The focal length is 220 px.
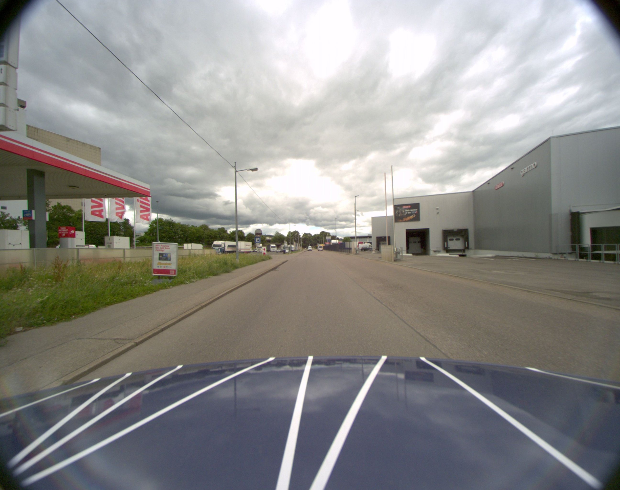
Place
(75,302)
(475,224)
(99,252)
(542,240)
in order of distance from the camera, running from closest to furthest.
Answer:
(75,302)
(99,252)
(542,240)
(475,224)

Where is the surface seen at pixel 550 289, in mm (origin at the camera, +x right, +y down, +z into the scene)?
(7629, 1349, 6942)

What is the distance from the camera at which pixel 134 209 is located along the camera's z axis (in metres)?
29.5

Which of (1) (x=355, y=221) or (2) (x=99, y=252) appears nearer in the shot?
(2) (x=99, y=252)

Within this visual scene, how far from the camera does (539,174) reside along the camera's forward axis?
59.9 ft

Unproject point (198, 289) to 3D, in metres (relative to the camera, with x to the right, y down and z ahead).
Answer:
(-4.33, 1.62, 8.36)

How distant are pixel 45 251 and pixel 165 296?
7.46m

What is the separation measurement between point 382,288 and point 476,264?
39.4 feet

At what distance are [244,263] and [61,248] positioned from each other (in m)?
9.43

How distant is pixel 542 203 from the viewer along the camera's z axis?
59.2 feet

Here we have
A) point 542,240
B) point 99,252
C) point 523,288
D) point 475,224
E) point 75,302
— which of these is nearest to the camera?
point 75,302

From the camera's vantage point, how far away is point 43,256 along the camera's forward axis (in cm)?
891

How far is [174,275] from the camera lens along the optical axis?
8.31m

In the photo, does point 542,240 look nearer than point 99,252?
No

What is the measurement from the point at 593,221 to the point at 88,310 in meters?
27.0

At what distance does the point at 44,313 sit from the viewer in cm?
434

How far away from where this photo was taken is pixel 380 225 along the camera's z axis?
59.9 metres

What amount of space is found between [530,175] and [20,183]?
35499 mm

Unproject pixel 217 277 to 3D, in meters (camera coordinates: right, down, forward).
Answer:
(-4.77, 1.53, 11.09)

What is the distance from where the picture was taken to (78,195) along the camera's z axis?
45.8ft

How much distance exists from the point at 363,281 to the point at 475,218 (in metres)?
33.0

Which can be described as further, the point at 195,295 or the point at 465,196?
the point at 465,196

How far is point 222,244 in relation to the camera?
2374 inches
